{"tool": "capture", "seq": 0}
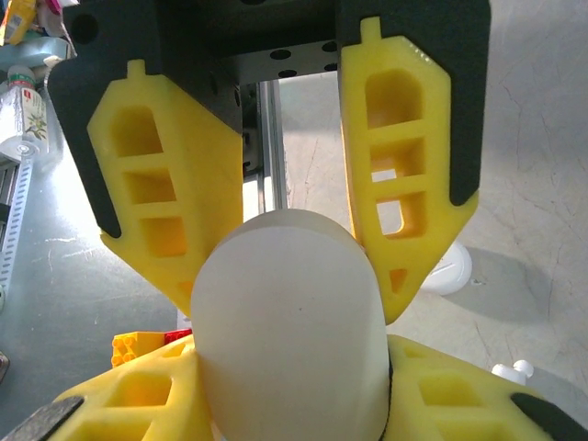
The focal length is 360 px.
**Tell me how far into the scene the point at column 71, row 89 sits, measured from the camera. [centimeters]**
7.0 centimeters

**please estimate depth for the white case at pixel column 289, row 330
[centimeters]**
7.0 centimeters

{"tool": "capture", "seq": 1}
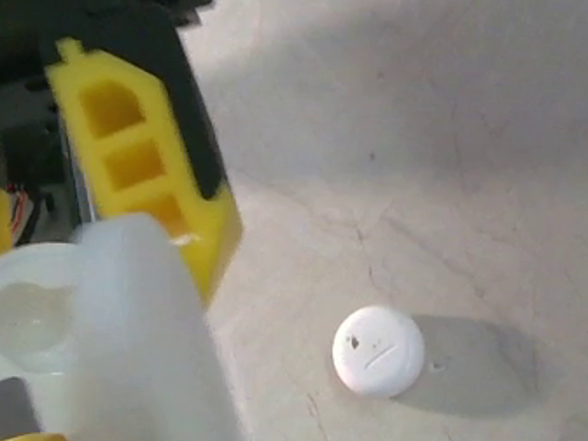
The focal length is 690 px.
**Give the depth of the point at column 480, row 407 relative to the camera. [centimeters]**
35.1 centimeters

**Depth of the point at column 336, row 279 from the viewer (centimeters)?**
40.5 centimeters

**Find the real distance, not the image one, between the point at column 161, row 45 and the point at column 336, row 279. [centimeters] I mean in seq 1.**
28.6 centimeters

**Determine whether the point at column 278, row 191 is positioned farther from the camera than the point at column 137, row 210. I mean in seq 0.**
Yes

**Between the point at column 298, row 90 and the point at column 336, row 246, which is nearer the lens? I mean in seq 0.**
The point at column 336, row 246

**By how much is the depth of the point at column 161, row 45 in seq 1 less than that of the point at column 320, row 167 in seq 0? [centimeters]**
25.8 centimeters

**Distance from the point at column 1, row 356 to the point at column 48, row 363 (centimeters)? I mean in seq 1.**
0.9 centimeters

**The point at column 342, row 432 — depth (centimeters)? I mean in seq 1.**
36.9 centimeters

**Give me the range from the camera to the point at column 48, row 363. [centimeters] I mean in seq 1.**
12.7 centimeters

